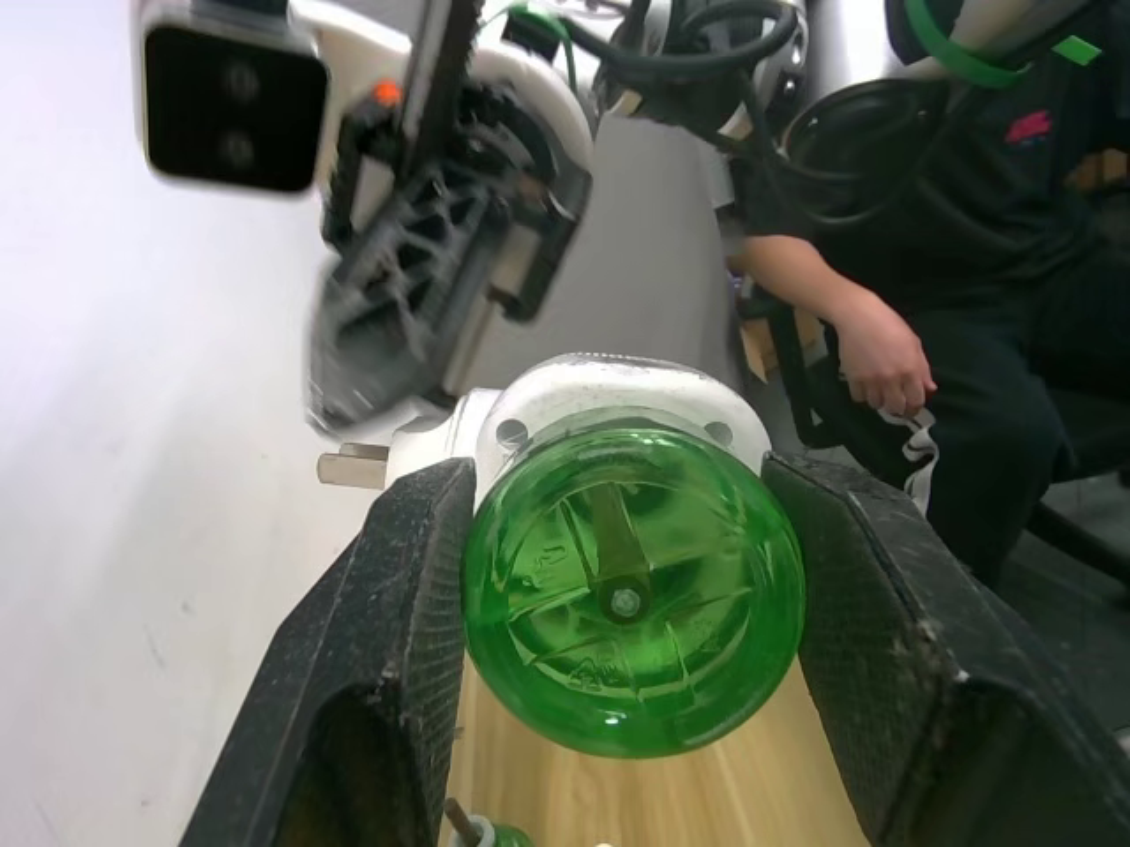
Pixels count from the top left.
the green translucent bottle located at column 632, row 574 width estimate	4.0 cm
